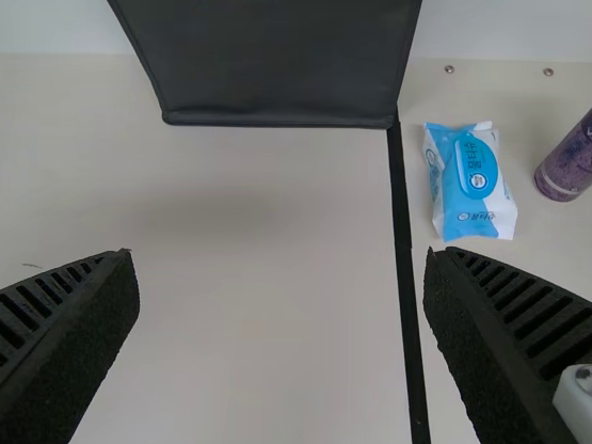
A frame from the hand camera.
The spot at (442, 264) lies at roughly 10 cm from the camera.
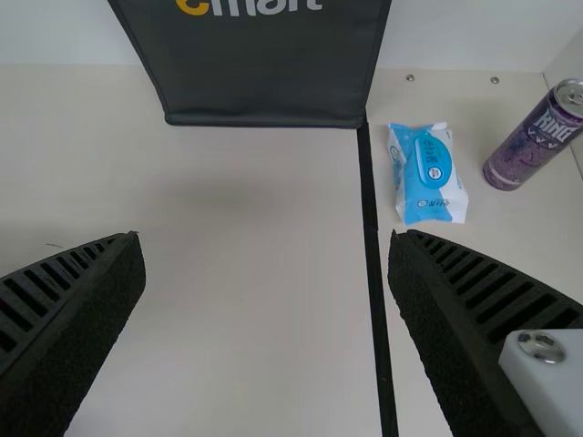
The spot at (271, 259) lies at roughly 45 cm from the camera.
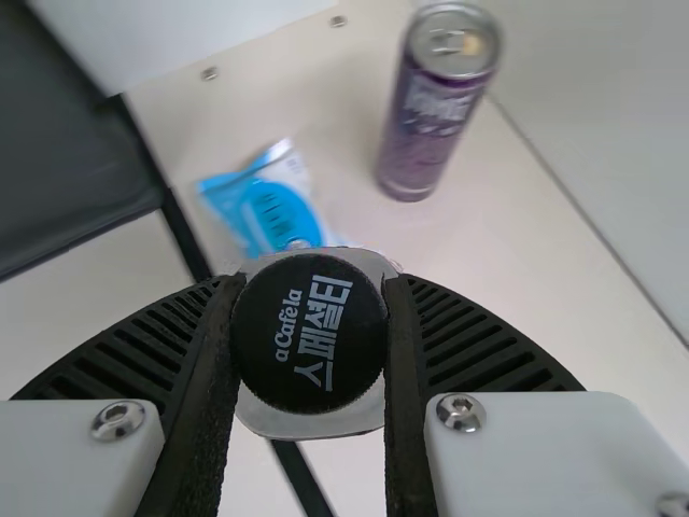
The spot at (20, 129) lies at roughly 24 cm from the camera.
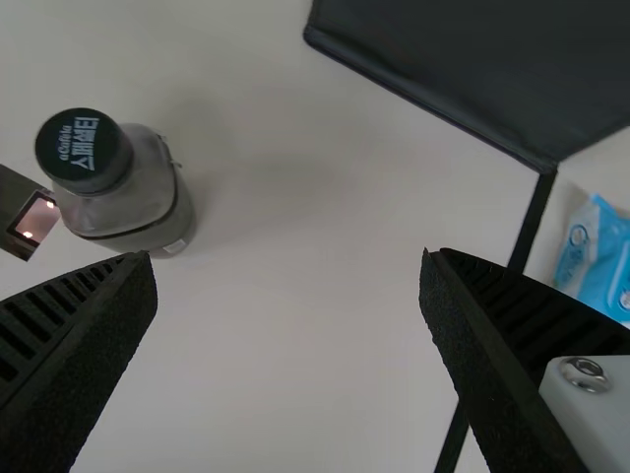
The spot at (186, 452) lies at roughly 30 cm from the camera.
